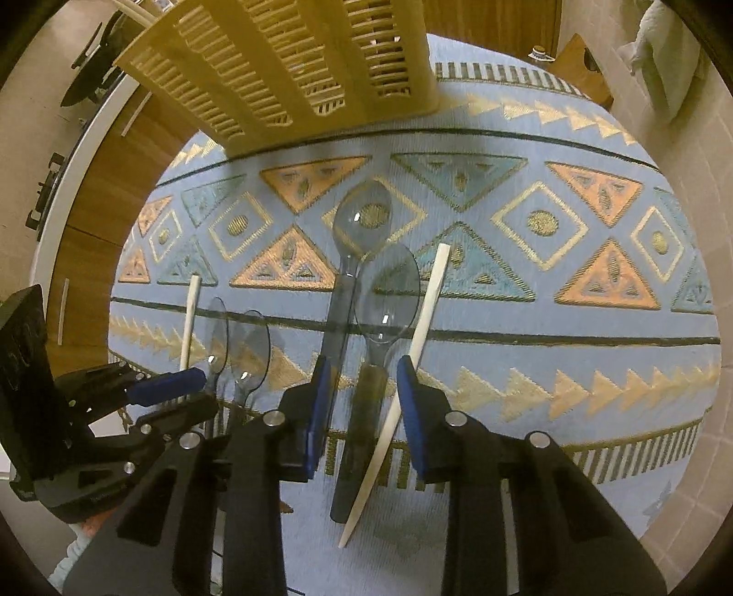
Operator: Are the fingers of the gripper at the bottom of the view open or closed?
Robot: Open
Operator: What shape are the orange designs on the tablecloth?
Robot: Triangles
Operator: which one is more distant the surface at <502, 290> or the surface at <306, 269>
Robot: surface at <306, 269>
Operator: At what distance from the camera does the surface at <344, 472> appear? Measure in cm. Just the number.
Robot: 14.3
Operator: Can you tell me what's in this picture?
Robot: A black gripper with blue-tipped fingers is over a patterned blue cloth with dark translucent spoons, pale wooden sticks and a yellow slatted plastic basket on it.
